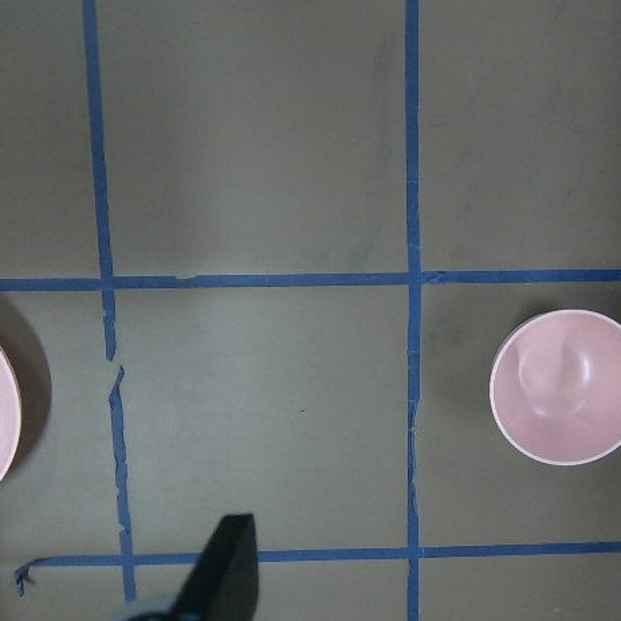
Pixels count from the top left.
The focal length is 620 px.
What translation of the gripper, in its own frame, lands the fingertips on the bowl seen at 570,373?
You'd move 5.1 in right, 1.5 in down and 13.9 in forward.
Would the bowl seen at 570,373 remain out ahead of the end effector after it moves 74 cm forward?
no
